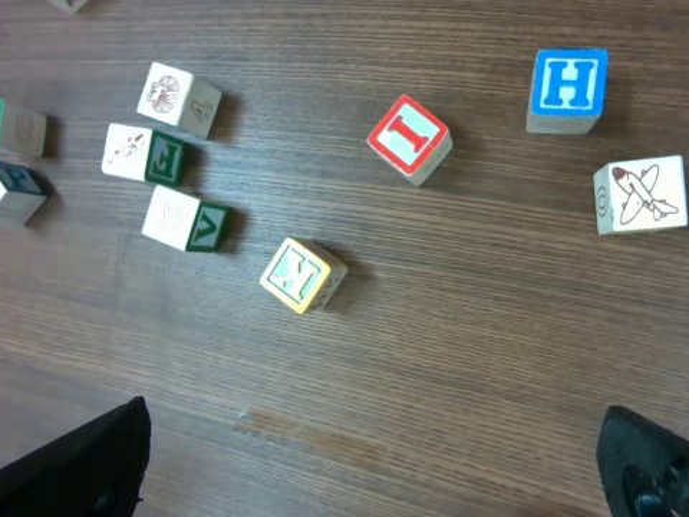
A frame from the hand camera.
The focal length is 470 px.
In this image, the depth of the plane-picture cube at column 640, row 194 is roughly 0.192 m.
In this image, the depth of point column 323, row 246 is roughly 0.268 m.
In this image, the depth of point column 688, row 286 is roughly 0.211 m.
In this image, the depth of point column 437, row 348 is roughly 0.247 m.
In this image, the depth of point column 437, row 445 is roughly 0.246 m.
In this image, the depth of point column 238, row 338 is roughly 0.283 m.
